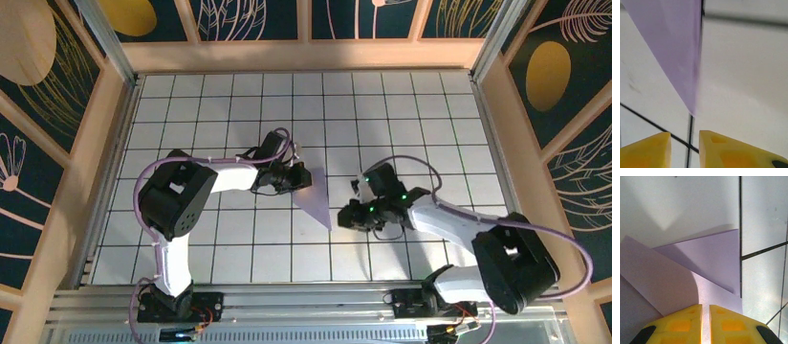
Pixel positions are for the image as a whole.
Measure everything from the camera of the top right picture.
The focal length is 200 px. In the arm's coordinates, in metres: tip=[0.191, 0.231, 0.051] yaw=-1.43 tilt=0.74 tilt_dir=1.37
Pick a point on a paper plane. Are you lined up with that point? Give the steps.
Paper plane: pixel (665, 12)
Spot straight below the gripper: (727, 110)
Error right in the image ≈ -0.049 m
Error up in the image ≈ 0.062 m
Image right, in the arm's axes = (cos(yaw), sin(yaw)) = (cos(-1.43), sin(-1.43)) = (0.140, -0.990)
Image up, in the arm's axes = (-sin(yaw), cos(yaw)) = (0.990, 0.140)
Move = error right × image right + error up × image up = -0.049 × (0.140, -0.990) + 0.062 × (0.990, 0.140) = (0.055, 0.057) m
Target = tip + move = (0.191, 0.231) + (0.055, 0.057) = (0.246, 0.288) m
Length of the move = √(0.055² + 0.057²) = 0.079 m
Lined up (within 0.02 m)? 0.079 ≥ 0.02, so no
